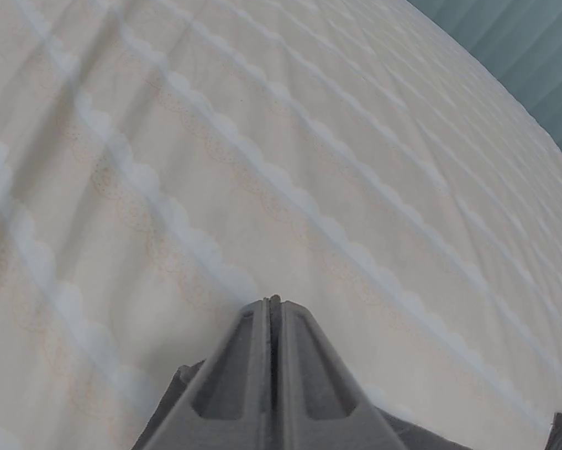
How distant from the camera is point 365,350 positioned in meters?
0.183

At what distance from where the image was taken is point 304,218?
0.672 feet

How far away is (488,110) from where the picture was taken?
50.7 cm

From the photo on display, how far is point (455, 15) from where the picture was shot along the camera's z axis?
0.885m

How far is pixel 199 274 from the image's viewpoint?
161 millimetres

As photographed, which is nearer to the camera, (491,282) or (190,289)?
(190,289)

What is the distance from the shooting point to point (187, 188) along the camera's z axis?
0.580 feet

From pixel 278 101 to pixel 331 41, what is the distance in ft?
0.604

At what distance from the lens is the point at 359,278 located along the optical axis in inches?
8.00

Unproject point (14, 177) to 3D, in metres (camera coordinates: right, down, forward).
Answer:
(-0.156, -0.019, 0.128)

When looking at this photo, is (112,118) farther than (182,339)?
Yes

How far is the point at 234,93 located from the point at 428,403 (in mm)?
286

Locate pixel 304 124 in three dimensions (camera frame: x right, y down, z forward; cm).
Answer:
(2.1, -8.8, 24.3)

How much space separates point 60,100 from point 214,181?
125mm

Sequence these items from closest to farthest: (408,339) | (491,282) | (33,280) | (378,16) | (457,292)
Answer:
(33,280), (408,339), (457,292), (491,282), (378,16)

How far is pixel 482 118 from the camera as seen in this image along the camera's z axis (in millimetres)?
462

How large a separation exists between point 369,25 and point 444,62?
219mm

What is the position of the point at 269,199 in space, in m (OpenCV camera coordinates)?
(-0.008, -0.018, 0.199)

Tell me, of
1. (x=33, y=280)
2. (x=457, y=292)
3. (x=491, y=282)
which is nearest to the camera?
(x=33, y=280)

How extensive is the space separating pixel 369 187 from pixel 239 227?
12.5 centimetres

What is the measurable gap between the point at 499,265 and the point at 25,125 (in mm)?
448

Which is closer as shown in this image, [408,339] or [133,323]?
[133,323]

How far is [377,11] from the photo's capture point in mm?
507
